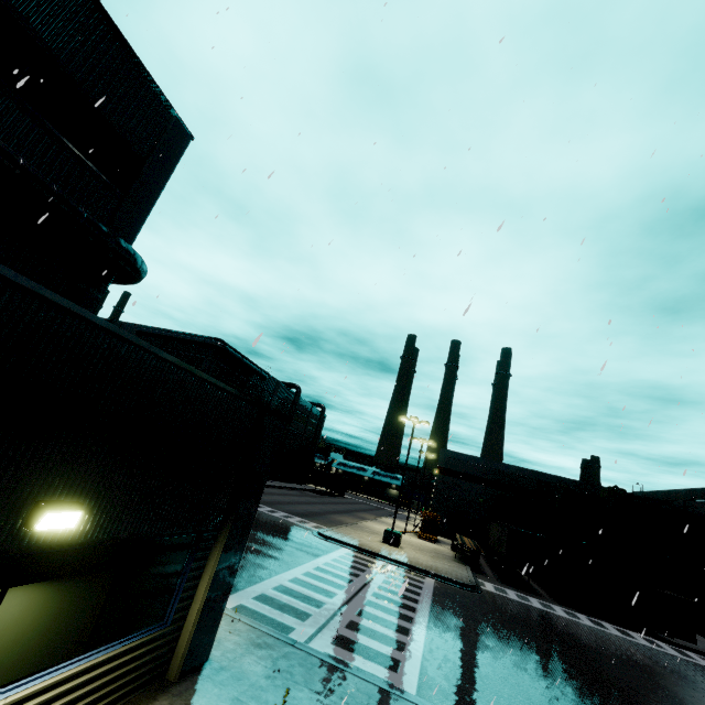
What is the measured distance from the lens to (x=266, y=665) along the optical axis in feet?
24.2

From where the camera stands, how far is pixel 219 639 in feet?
25.8

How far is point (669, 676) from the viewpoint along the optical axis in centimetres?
1527

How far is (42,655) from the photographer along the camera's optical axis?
4.27 m

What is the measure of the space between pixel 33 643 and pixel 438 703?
863 centimetres

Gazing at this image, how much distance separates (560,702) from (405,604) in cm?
614

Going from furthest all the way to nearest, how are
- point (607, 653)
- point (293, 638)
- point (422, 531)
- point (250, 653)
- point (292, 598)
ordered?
point (422, 531) → point (607, 653) → point (292, 598) → point (293, 638) → point (250, 653)

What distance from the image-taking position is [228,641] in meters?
7.88

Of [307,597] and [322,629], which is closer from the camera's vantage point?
[322,629]

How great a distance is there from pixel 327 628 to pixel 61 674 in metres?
8.06

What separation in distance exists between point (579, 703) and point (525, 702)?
2.34 meters

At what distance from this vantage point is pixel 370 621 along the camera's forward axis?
1201 cm

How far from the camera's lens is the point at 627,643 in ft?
62.0

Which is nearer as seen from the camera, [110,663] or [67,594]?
[67,594]

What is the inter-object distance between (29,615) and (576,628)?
81.8 feet

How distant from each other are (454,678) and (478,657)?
254 cm

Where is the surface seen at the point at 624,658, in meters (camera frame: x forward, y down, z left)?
(16.12, 13.98, -12.42)

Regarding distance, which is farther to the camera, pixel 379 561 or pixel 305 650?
pixel 379 561

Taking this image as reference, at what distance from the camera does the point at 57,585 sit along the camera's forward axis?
4.31m

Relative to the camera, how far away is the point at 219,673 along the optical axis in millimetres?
6723

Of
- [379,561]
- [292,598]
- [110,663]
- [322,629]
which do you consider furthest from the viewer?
[379,561]

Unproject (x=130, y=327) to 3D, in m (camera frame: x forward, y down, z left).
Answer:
(46.25, -3.25, 29.12)

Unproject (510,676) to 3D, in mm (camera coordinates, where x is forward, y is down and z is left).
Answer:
(10828, 9965, -4856)
